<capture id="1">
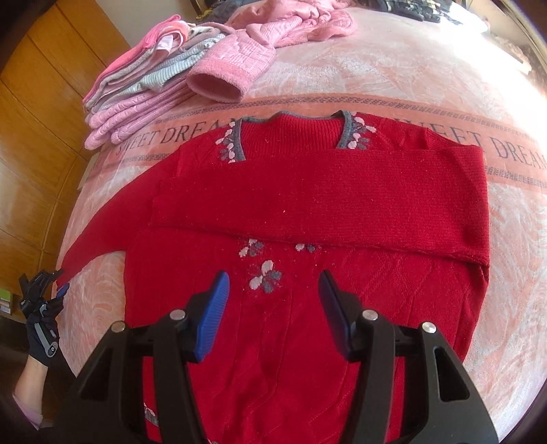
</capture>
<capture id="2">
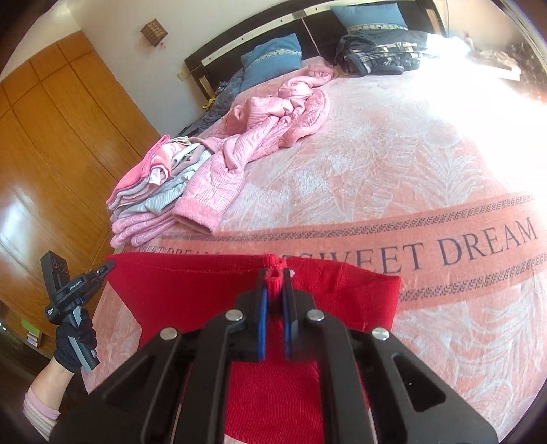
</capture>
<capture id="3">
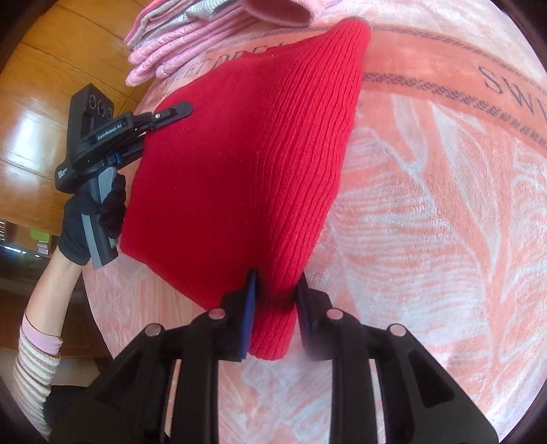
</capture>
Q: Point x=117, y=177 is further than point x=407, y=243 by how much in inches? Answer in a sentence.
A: Along the optical axis, point x=117, y=177 is offset behind point x=407, y=243 by 3.2 inches.
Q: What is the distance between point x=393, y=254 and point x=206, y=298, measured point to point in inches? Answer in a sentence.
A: Measured in 3D, the distance from point x=393, y=254 to point x=206, y=298 is 4.9 inches.
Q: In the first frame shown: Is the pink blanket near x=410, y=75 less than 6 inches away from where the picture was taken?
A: no
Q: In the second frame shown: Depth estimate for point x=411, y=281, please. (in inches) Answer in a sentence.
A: In camera coordinates, point x=411, y=281 has a depth of 8.5 inches.
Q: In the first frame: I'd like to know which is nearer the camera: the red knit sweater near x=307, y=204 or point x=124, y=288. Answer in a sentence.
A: Of the red knit sweater near x=307, y=204 and point x=124, y=288, nearest the camera position is the red knit sweater near x=307, y=204.
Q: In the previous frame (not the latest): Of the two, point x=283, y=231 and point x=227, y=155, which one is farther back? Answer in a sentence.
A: In terms of distance to the camera, between point x=283, y=231 and point x=227, y=155 the larger belongs to point x=227, y=155.
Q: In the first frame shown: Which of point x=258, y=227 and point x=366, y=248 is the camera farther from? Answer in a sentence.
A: Of point x=258, y=227 and point x=366, y=248, the camera is farther from point x=258, y=227.
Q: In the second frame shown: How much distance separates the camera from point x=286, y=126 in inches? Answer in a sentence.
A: The camera's distance to point x=286, y=126 comes out to 23.8 inches.
